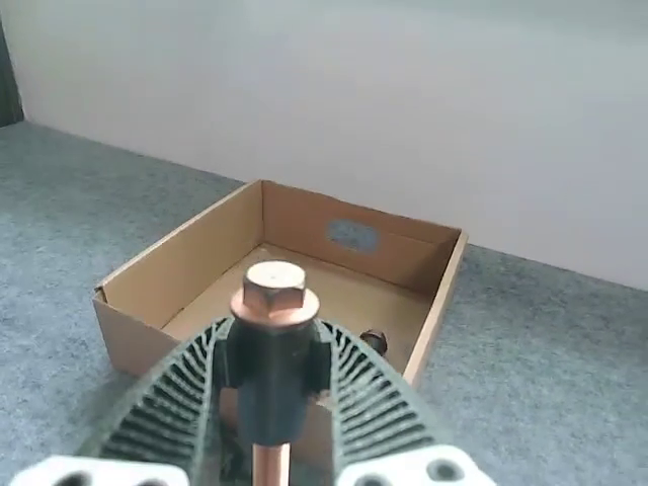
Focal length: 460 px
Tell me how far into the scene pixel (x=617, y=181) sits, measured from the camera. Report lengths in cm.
Roughly 37.7 cm.

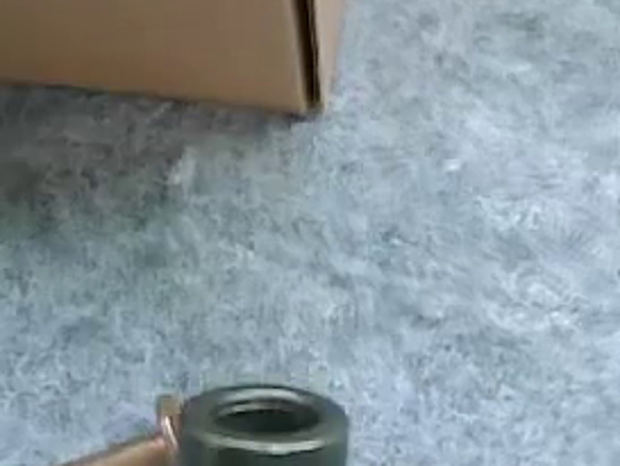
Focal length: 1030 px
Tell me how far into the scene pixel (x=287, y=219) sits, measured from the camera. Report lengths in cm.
Roughly 20.5 cm.

